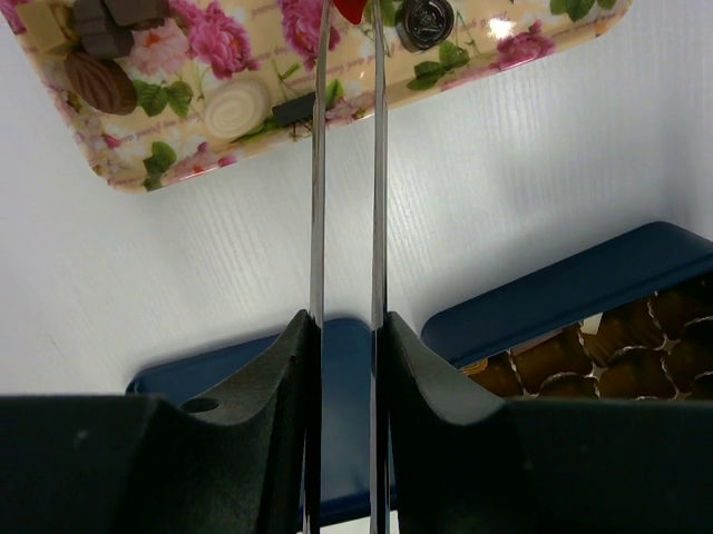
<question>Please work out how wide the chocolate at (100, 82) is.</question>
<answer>2.4 cm or so.</answer>
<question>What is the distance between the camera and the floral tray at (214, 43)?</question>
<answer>22.5 cm or so.</answer>
